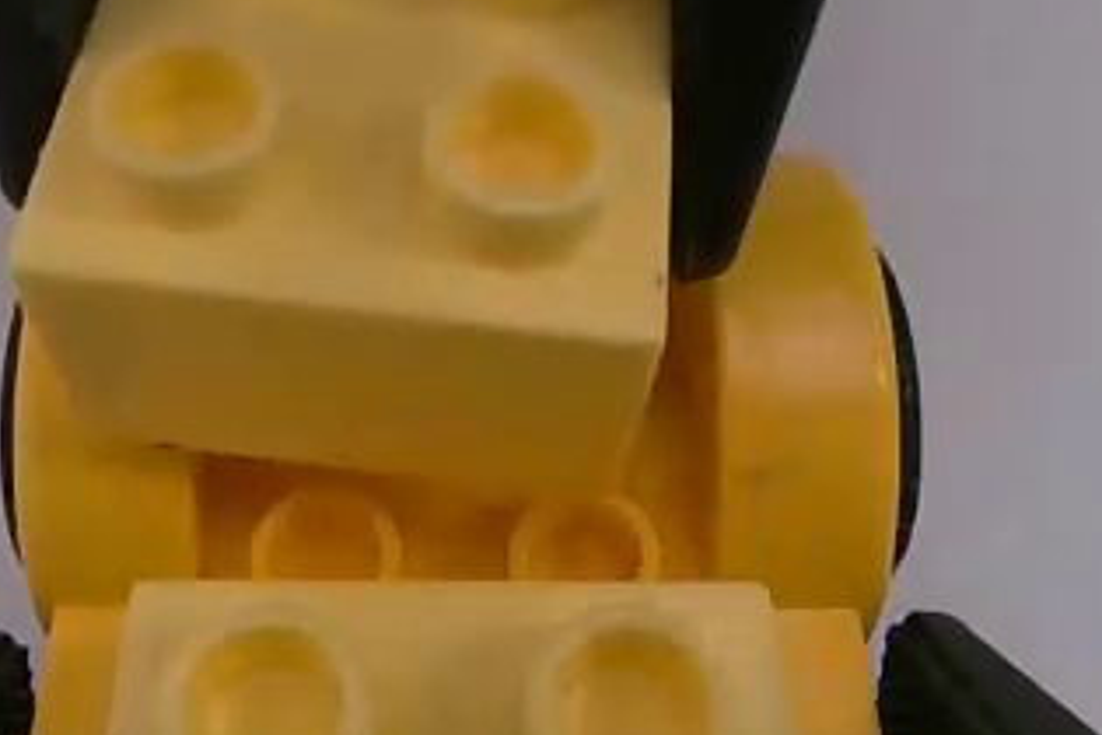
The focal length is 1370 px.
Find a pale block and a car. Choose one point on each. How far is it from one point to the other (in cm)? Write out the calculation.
Pale block: pixel (351, 197), depth ~ 6.9 cm
Car: pixel (809, 372), depth ~ 8.4 cm
Difference in the image plane ~ 2.9 cm
Depth difference = 8.4 - 6.9 = 1.5 cm
Distance = sqrt(difference in the image plane**2 + depth difference**2) = sqrt(2.9**2 + 1.5**2) = 3.3 cm
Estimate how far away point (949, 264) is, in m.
0.130
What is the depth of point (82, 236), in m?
0.068
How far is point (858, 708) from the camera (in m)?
0.078
